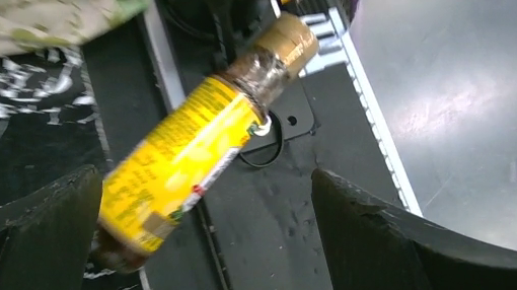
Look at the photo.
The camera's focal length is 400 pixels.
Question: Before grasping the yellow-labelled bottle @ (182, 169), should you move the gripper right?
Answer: No.

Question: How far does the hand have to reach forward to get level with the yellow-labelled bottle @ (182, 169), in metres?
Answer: 0.021 metres in the pointing direction.

